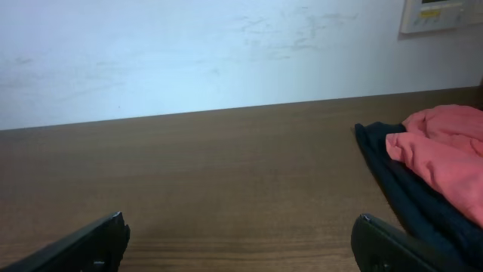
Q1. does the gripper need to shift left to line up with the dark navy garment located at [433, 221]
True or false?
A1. false

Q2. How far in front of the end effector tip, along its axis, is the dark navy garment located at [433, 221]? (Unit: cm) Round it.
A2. 13

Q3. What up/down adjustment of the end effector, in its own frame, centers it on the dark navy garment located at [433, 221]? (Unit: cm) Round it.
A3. 12 down

